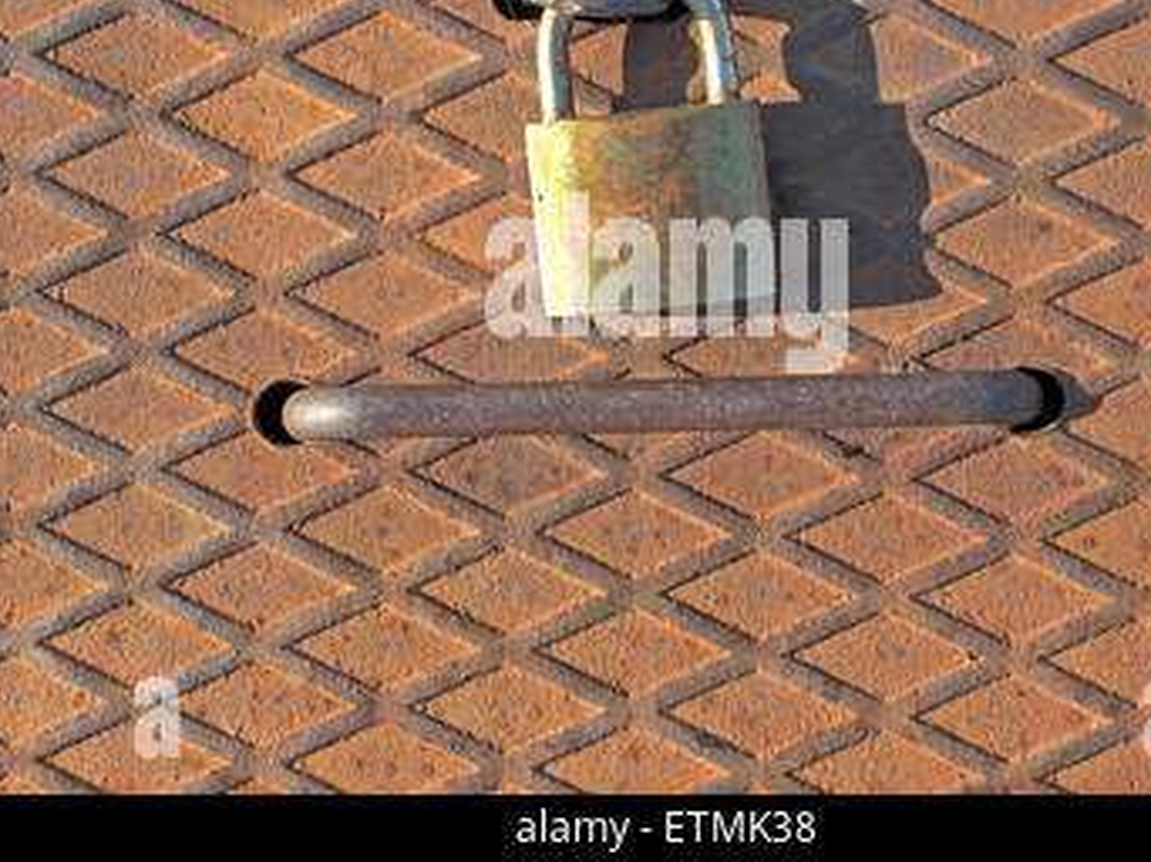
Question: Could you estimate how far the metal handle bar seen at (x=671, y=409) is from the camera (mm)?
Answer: 241 millimeters

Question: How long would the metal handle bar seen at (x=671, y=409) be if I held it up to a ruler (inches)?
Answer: 6.8 inches

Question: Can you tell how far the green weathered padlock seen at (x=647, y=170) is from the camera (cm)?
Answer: 22.5 centimeters

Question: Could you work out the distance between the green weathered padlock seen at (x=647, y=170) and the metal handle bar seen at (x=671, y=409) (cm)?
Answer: 5.2 centimeters

